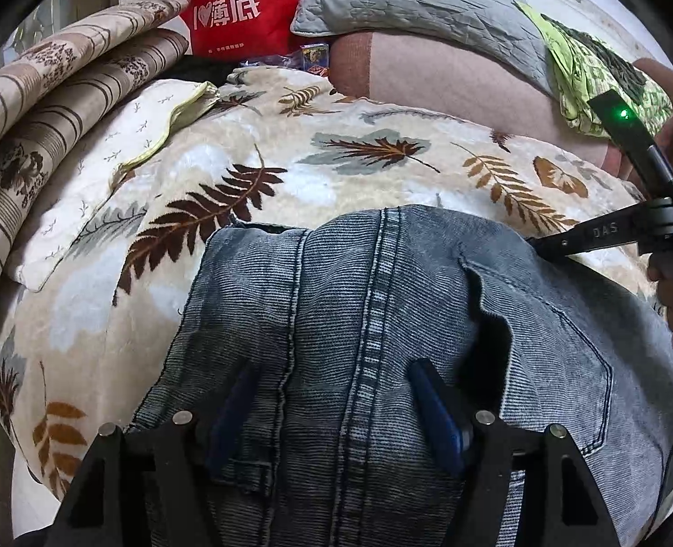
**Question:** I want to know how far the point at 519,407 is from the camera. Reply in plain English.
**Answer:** It's 3.3 inches away.

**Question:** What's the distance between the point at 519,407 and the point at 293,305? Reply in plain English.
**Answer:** The distance is about 4.1 inches.

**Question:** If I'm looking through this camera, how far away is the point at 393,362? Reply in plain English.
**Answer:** Around 3.7 inches.

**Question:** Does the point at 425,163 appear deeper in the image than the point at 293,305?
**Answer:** yes

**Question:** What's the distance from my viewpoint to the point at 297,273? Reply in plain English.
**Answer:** Roughly 4.6 inches.

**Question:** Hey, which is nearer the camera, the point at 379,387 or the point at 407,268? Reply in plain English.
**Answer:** The point at 379,387.

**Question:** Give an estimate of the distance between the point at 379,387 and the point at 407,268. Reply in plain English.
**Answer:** Roughly 1.9 inches in a straight line.

